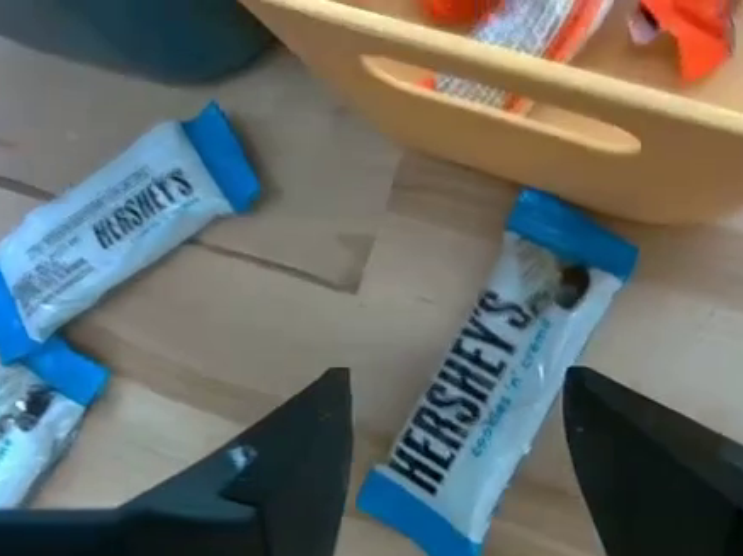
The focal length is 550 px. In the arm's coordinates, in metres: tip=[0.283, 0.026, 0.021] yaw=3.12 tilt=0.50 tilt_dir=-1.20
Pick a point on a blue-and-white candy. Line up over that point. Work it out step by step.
Blue-and-white candy: at (493, 400)
Spot straight below the gripper: (487, 389)
Gap right in the image ~ 0.002 m
Gap up in the image ~ -0.003 m
Image right, in the arm's axes = (cos(yaw), sin(yaw)) = (cos(3.12), sin(3.12)) = (-1.000, 0.022)
Image up, in the arm's axes = (-sin(yaw), cos(yaw)) = (-0.022, -1.000)
Move = gap right * image right + gap up * image up = 0.002 * (-1.000, 0.022) + (-0.003) * (-0.022, -1.000) = (-0.002, 0.003) m
Goal = tip + move = (0.283, 0.026) + (-0.002, 0.003) = (0.281, 0.029) m
Distance to move = sqrt((-0.002)**2 + 0.003**2) = 0.004 m
Lined up to begin with (within 0.02 m)? 0.004 < 0.02, so yes
